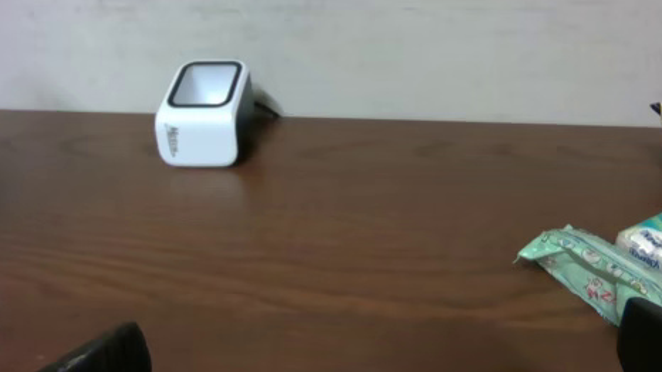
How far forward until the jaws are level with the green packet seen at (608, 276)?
Approx. 6.9 in.
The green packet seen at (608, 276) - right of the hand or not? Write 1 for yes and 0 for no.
1
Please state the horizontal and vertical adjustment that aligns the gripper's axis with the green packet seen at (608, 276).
Right: 6.0 in, down: 4.2 in.
